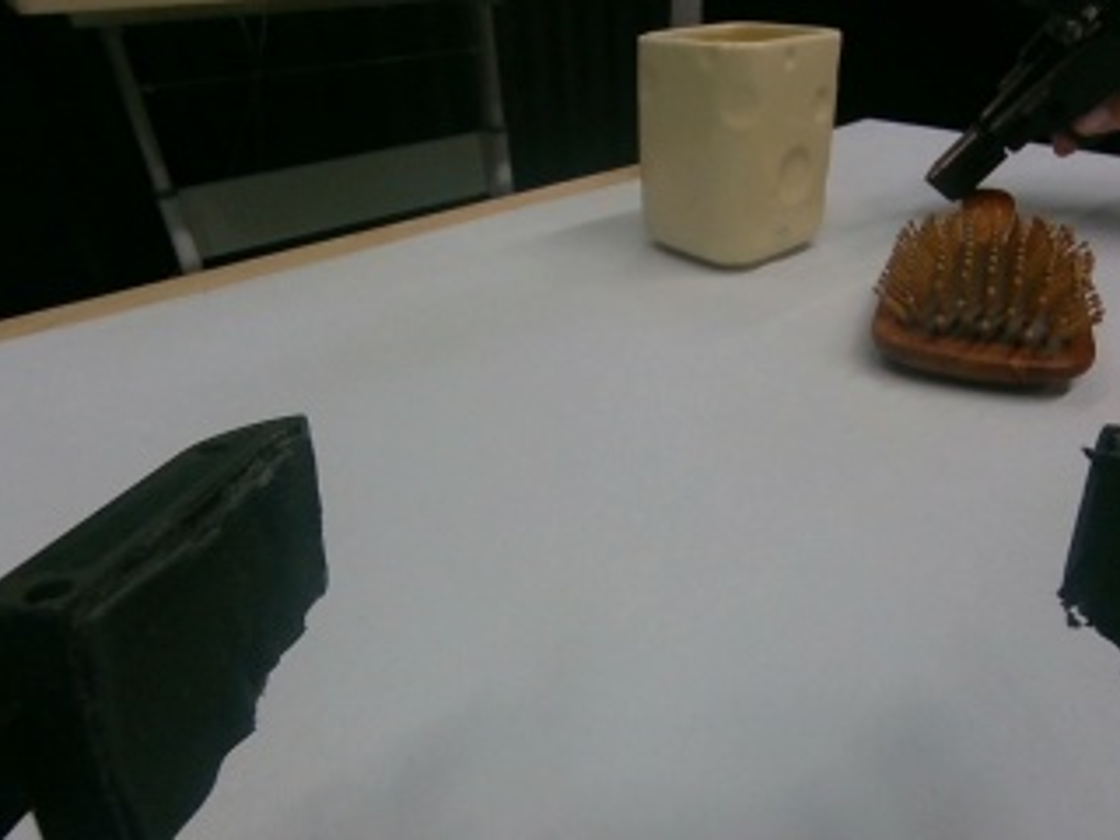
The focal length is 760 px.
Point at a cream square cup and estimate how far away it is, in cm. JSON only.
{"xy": [740, 78], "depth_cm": 35.2}
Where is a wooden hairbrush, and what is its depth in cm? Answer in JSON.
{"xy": [992, 306], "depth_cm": 29.3}
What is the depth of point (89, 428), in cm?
29.5
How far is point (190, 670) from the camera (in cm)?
6.7
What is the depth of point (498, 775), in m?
0.165
